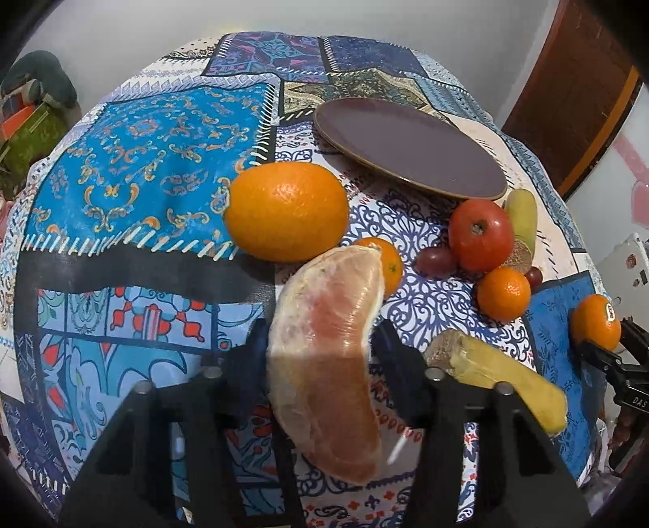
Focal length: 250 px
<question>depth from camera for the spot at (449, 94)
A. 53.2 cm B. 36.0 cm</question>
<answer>B. 36.0 cm</answer>
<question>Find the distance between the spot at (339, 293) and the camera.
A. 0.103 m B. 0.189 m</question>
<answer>A. 0.103 m</answer>
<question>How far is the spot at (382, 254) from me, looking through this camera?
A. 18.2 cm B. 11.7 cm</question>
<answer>B. 11.7 cm</answer>
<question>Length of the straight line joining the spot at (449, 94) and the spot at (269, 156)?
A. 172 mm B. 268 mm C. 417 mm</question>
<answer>C. 417 mm</answer>
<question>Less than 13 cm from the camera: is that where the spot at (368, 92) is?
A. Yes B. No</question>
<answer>B. No</answer>
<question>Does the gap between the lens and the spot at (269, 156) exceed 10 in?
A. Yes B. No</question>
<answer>B. No</answer>
